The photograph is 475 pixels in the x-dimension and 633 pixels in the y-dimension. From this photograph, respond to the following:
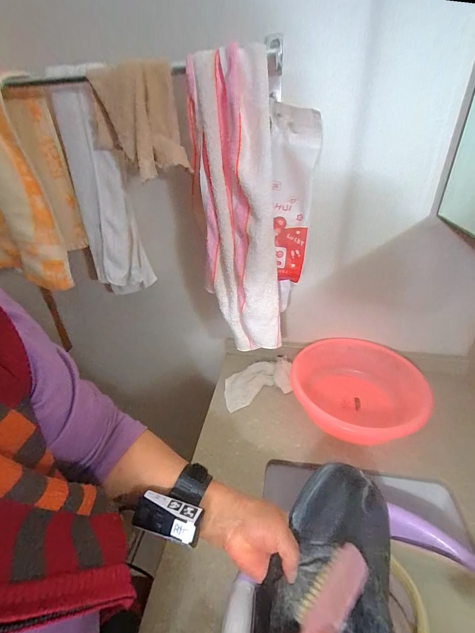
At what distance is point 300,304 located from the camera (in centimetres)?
67.3

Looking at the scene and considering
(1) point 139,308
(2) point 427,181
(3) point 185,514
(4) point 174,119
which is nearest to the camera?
(3) point 185,514

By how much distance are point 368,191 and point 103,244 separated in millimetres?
512

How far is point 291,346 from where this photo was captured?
2.340 ft

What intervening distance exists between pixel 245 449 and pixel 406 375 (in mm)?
363

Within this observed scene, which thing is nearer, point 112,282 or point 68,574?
point 68,574

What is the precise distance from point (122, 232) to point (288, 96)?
0.403 metres

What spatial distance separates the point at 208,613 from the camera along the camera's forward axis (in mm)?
344

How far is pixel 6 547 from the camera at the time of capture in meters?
0.170

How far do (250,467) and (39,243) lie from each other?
1.871 ft

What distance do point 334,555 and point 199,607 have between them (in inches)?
7.17

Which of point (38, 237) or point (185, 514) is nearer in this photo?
point (185, 514)

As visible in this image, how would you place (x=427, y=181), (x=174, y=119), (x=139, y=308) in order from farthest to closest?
(x=139, y=308) > (x=427, y=181) > (x=174, y=119)

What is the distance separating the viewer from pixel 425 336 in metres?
0.635

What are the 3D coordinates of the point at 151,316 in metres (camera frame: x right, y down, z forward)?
(-0.247, 0.000, 0.825)

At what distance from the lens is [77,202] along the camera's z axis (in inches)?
22.69

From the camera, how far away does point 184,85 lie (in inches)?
15.36

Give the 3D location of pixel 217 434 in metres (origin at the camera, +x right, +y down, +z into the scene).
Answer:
(-0.038, 0.228, 0.550)

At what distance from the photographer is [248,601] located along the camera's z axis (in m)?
0.337

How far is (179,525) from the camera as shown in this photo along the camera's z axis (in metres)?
0.277

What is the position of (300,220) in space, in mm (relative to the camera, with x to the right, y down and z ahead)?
(105, -160, 473)

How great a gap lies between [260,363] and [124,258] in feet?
1.231
